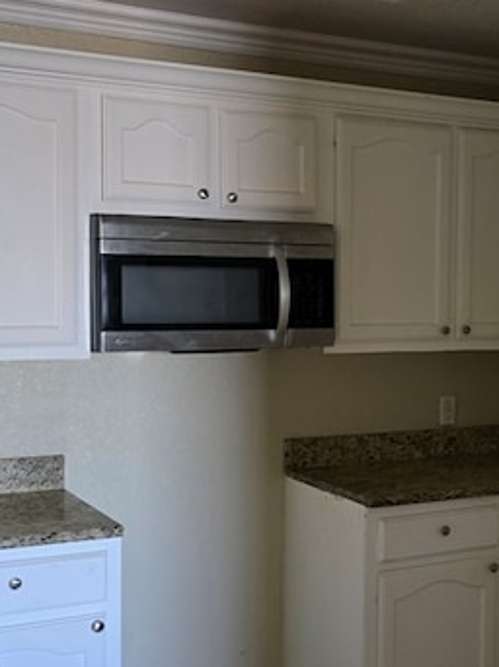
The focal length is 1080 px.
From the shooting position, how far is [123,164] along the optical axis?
318cm

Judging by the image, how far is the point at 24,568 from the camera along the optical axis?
285 centimetres

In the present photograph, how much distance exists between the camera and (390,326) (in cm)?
355

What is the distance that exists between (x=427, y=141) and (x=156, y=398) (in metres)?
1.24

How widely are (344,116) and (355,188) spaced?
23 cm

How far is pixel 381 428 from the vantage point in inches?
154

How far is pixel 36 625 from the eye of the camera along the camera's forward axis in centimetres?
287

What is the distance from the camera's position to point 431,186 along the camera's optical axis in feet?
11.8

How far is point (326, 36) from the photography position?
3636mm

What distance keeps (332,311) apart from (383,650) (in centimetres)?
107

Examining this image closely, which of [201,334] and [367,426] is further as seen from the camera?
[367,426]

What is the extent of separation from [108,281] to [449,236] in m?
1.19

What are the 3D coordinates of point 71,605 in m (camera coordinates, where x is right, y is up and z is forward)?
(-0.46, -0.71, 2.90)

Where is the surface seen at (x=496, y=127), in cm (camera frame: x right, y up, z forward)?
(86, 72, 368)

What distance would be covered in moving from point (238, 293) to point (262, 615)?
3.94 feet

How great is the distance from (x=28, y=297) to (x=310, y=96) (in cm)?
107

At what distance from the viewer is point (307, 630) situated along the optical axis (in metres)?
3.61

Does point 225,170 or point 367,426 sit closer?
point 225,170

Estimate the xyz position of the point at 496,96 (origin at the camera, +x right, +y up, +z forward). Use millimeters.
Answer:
(968, 932, 4161)

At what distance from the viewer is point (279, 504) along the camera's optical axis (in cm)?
378
